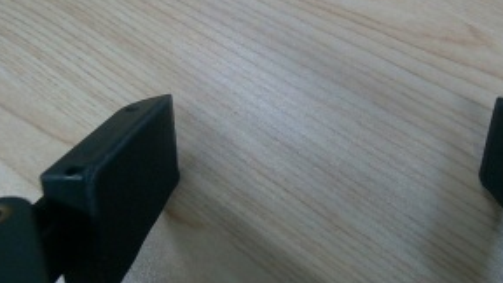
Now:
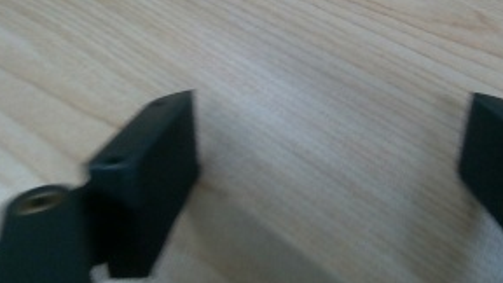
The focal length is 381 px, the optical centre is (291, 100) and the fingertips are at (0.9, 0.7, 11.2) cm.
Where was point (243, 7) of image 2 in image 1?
[223, 21]
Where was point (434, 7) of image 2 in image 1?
[424, 21]
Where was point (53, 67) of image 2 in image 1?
[21, 86]
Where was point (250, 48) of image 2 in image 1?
[229, 65]
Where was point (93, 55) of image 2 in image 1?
[63, 73]
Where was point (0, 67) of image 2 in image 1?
out of view
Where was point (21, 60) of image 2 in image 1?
out of view
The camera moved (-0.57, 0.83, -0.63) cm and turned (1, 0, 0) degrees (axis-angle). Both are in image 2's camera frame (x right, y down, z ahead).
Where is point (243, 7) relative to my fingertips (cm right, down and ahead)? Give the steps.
Match in image 1: (223, 21)
Lens distortion: small
With the camera's turn undone = (223, 21) rotated by (-1, 0, 0) degrees = (223, 28)
Parallax in y = 28 - 7 = 21 px
Pixels from centre = 28 - 100 = -72 px
Depth = (focal length · move down - pixels from centre · move ahead) / parallax = (381 · 0.83 - (-72) · (-0.63)) / 21 = (316.23 - 45.36) / 21 = 270.87 / 21 = 12.9 cm
Right of the camera = (x - centre x) · depth / focal length = (243 - 291) · 12.9 / 381 = -1.6 cm
Down from the camera = (y - centre y) · depth / focal length = (7 - 100) · 12.9 / 381 = -3.1 cm
From the fingertips = (right, down, depth) - fingertips = (-1.6, -3.1, 12.9) - (0.9, 0.7, 11.2) = (-2.5, -3.8, 1.7) cm
Would closing now pinch that exact spot? no
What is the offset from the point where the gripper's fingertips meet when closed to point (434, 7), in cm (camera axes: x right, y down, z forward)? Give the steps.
Match in image 1: (424, 21)
Lens distortion: small
With the camera's turn undone = (424, 21) rotated by (-1, 0, 0) degrees = (424, 28)
Parallax in y = 28 - 7 = 21 px
Pixels from centre = 28 - 100 = -72 px
Depth = (focal length · move down - pixels from centre · move ahead) / parallax = (381 · 0.83 - (-72) · (-0.63)) / 21 = (316.23 - 45.36) / 21 = 270.87 / 21 = 12.9 cm
Right of the camera = (x - centre x) · depth / focal length = (434 - 291) · 12.9 / 381 = 4.8 cm
Down from the camera = (y - centre y) · depth / focal length = (7 - 100) · 12.9 / 381 = -3.1 cm
From the fingertips = (right, down, depth) - fingertips = (4.8, -3.1, 12.9) - (0.9, 0.7, 11.2) = (3.9, -3.8, 1.7) cm
Would closing now pinch that exact spot? no
